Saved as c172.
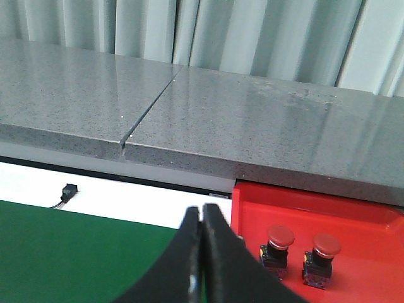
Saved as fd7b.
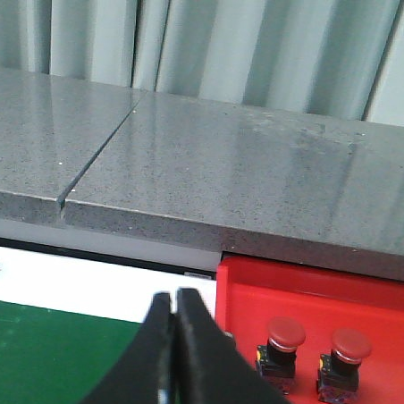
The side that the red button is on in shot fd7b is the right.
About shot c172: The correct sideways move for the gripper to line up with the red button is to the right.
